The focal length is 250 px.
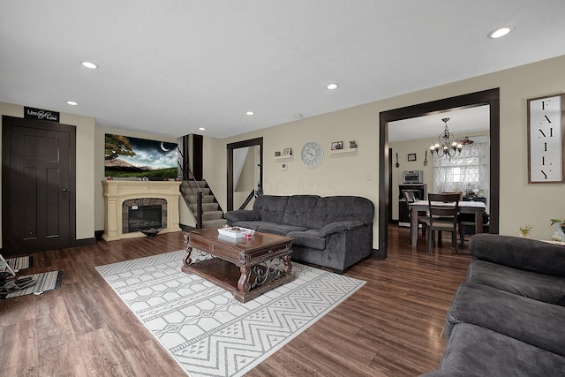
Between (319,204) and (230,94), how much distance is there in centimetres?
233

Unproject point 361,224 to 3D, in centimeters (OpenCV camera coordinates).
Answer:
(115, 53, 363)

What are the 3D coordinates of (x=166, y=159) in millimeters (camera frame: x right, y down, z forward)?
(-3142, -788, 6730)

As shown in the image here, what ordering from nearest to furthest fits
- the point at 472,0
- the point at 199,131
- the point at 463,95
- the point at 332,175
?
1. the point at 472,0
2. the point at 463,95
3. the point at 332,175
4. the point at 199,131

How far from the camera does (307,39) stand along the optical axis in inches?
93.2

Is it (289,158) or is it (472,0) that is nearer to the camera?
(472,0)

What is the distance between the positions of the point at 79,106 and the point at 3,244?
2.61 m

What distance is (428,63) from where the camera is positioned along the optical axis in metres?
2.82

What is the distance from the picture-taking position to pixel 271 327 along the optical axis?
2035 millimetres

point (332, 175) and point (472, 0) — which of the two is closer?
point (472, 0)

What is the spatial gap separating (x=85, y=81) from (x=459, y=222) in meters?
6.40

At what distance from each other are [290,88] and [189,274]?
2.89 metres

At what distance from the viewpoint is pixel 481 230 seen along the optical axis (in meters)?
4.28

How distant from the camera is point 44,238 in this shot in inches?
176

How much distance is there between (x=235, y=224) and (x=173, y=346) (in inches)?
115

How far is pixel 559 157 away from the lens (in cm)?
266

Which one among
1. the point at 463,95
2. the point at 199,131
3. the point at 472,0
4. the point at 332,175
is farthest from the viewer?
the point at 199,131

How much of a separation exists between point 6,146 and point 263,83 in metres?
4.47

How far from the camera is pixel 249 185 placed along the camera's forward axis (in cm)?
828

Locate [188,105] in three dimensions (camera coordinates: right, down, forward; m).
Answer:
(-1.63, -1.44, 4.30)

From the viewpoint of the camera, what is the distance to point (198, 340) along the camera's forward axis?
1.87m

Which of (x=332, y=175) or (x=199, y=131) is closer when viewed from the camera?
(x=332, y=175)

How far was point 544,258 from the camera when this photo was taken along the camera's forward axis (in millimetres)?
1810
